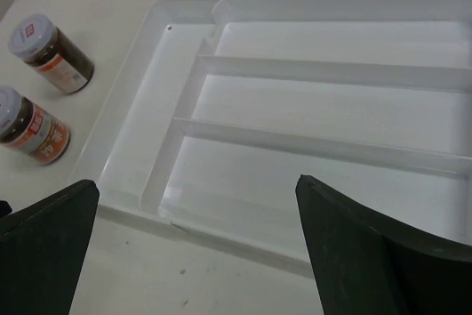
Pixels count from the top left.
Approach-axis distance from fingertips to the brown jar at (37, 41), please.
10.8 inches

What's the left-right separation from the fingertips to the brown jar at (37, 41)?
left by 7.7 inches

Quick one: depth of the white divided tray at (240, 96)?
15.1 inches

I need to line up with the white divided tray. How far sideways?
right by 1.7 inches

